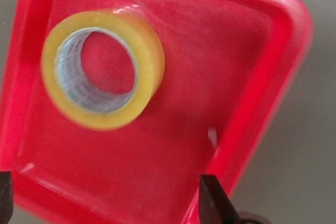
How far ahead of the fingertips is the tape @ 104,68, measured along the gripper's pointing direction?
About 18.8 cm, forward only.

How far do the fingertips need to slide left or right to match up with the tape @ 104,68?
It's 1.5 cm to the left.

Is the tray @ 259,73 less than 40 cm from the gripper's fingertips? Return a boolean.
True

